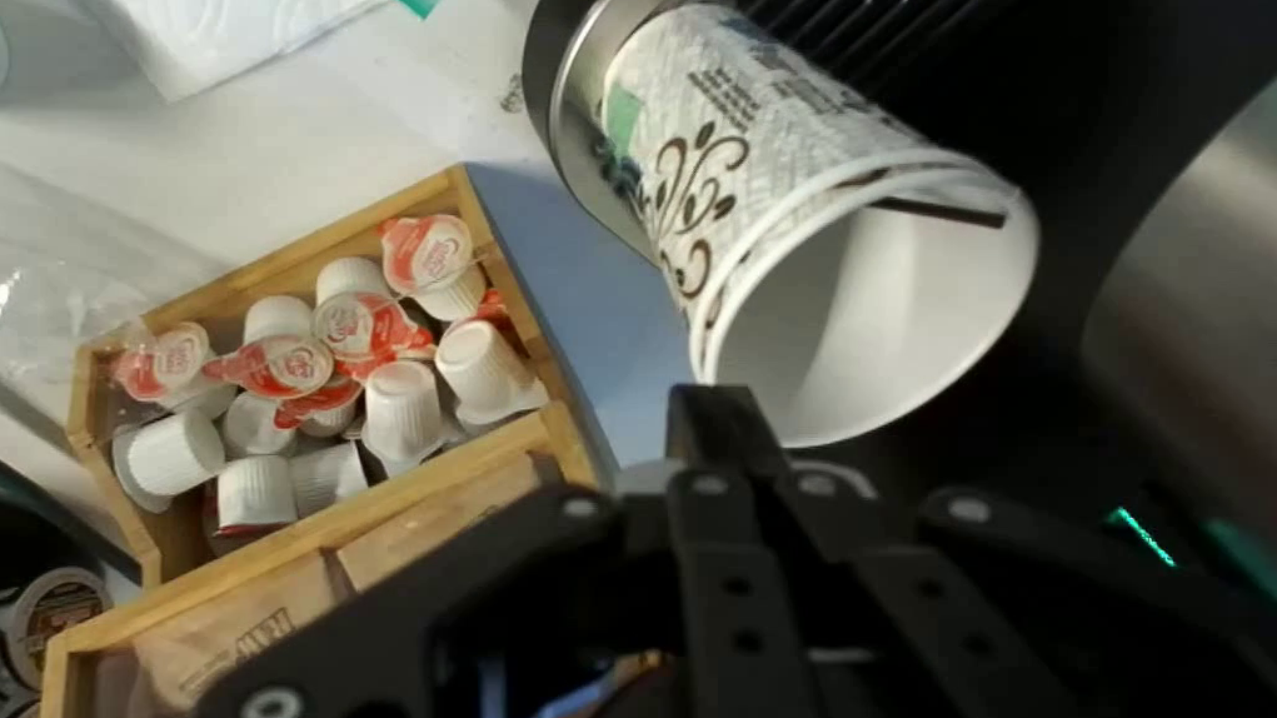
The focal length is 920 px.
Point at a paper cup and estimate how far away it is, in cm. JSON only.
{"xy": [779, 204], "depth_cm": 20.6}
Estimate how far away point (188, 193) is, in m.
0.33
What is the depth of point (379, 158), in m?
0.34
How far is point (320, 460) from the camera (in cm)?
37.0
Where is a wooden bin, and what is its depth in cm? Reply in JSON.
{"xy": [168, 544], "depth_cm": 34.3}
